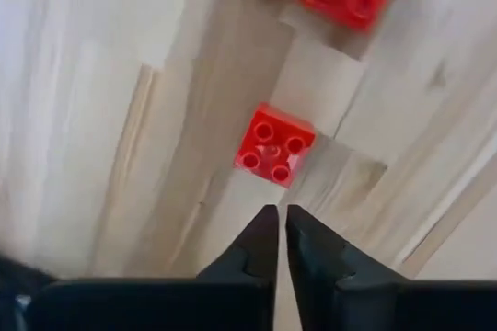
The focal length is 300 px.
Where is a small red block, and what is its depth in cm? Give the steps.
Pixel: (273, 148)
Endpoints: (245, 131), (301, 158)
Size in the image = √((301 - 245)² + (158 - 131)²) = 62 px
Real size ≈ 3.0 cm
Distance = focal length × real size / size in the image = 300 × 3.0 / 62 = 14.5 cm
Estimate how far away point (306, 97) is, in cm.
15.4
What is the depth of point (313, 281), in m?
0.07
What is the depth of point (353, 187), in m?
0.17
